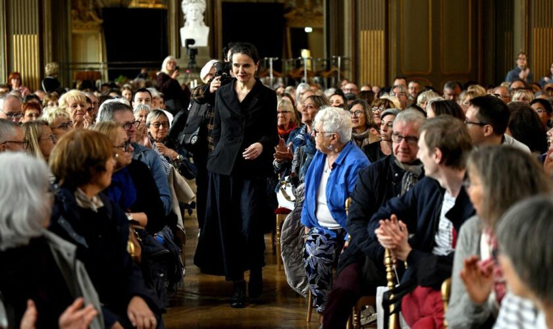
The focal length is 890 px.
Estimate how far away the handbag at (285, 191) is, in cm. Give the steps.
Edge pixels: (288, 176), (289, 210)
Actual size ≈ 25.2 cm
Apparent size = √((289 - 288)² + (210 - 176)²) = 34 px
Depth = focal length · actual size / apparent size = 890 · 25.2 / 34 = 659.6 cm
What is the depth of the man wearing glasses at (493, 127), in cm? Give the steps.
Edge pixels: (470, 100), (530, 153)
Actual size ≈ 41.4 cm
Apparent size = √((530 - 470)² + (153 - 100)²) = 80 px
Depth = focal length · actual size / apparent size = 890 · 41.4 / 80 = 460.6 cm
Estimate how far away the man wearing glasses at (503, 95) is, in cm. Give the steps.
Edge pixels: (493, 89), (510, 101)
Actual size ≈ 23.8 cm
Apparent size = √((510 - 493)² + (101 - 89)²) = 21 px
Depth = focal length · actual size / apparent size = 890 · 23.8 / 21 = 1008.7 cm
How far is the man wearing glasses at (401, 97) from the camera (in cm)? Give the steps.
Edge pixels: (392, 86), (406, 107)
Actual size ≈ 32.1 cm
Apparent size = √((406 - 392)² + (107 - 86)²) = 25 px
Depth = focal length · actual size / apparent size = 890 · 32.1 / 25 = 1142.8 cm
